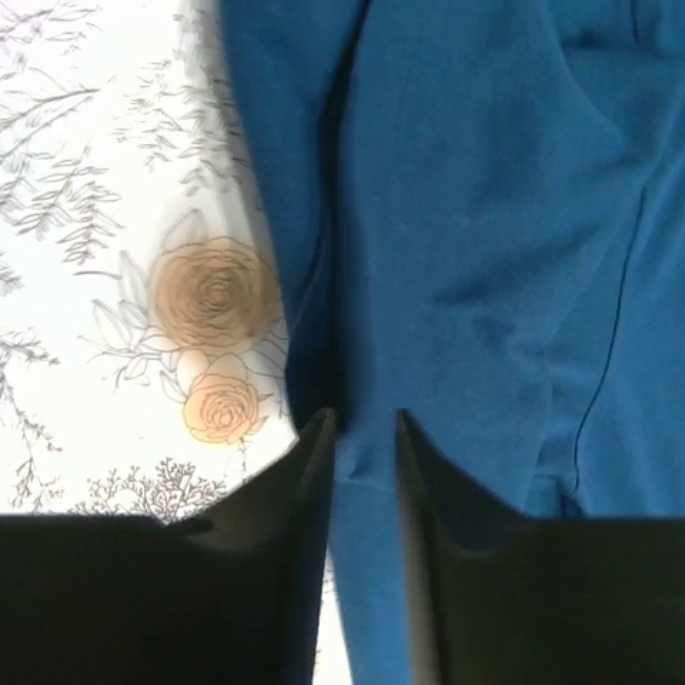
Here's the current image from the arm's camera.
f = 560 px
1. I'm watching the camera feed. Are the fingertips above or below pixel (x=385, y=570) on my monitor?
In the 2D image, the fingertips are above pixel (x=385, y=570).
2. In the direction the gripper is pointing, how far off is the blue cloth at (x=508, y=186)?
The axial distance from the jaws to the blue cloth at (x=508, y=186) is 7.6 cm.
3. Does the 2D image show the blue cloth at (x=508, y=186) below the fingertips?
No.
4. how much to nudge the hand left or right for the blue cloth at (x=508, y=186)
The side offset from the fingertips to the blue cloth at (x=508, y=186) works out to 4.7 cm to the right.
